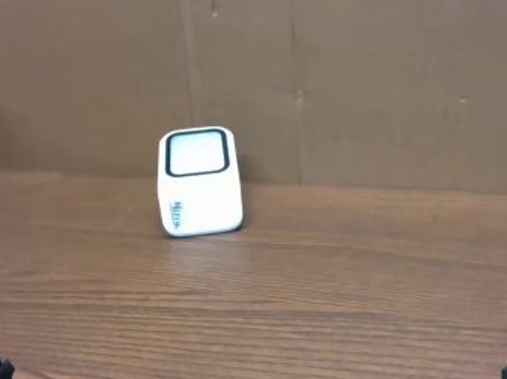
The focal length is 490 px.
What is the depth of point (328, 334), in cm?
38.3
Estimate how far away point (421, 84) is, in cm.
56.1
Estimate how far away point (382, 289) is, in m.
0.432
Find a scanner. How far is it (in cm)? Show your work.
Pixel: (199, 181)
Edge pixels: (157, 187), (240, 175)
Size in pixels = sqrt((240 - 157)**2 + (187 - 175)**2) = 84 px
Real size ~ 9.1 cm
Depth = focal length * real size / size in pixels = 490 * 9.1 / 84 = 53.1 cm
